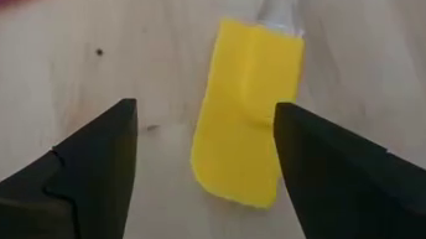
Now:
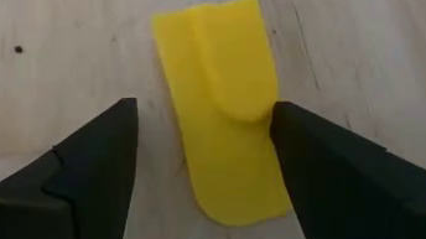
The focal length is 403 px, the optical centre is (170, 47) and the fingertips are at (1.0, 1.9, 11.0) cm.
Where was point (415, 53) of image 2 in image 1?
[418, 57]
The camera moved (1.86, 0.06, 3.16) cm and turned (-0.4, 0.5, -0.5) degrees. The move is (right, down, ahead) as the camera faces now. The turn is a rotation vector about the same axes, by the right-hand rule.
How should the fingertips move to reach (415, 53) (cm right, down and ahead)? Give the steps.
In image 1: (418, 57)
Lens distortion: small
With the camera's turn undone = (418, 57) rotated by (0.4, -0.5, 0.5) degrees = (413, 56)
Shift in y = 56 − 53 = 3 px, too small to triangulate
Depth ≈ 11.4 cm
Right of the camera = (x − centre x) × depth / focal length = (415 − 170) × 11.4 / 403 = 6.9 cm
Down from the camera = (y − centre y) × depth / focal length = (53 − 47) × 11.4 / 403 = 0.2 cm
Offset = (right, down, depth) − fingertips = (6.9, 0.2, 11.4) − (1.0, 1.9, 11.0) = (5.9, -1.7, 0.4) cm
Would the fingertips close on that exact spot? no
